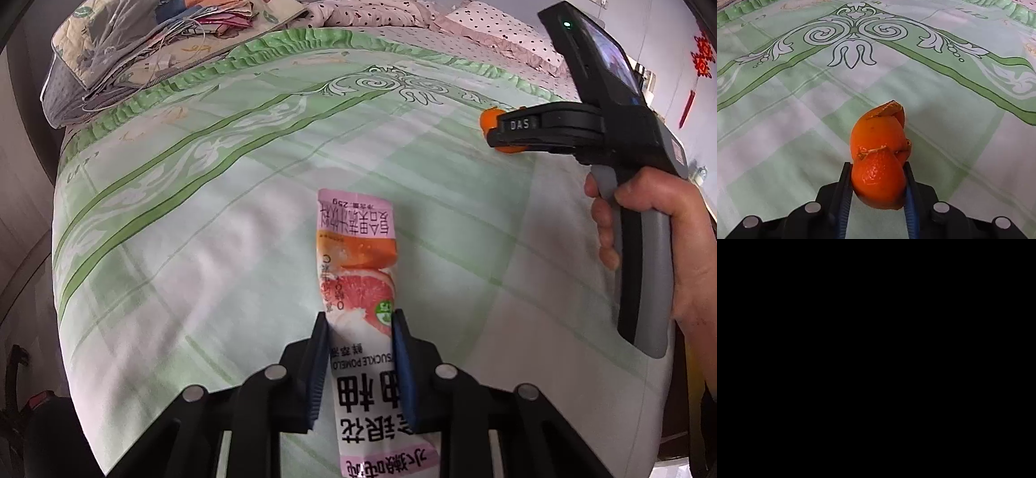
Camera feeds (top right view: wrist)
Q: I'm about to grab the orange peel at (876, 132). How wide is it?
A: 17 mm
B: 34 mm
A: B
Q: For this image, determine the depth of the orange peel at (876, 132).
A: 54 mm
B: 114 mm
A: B
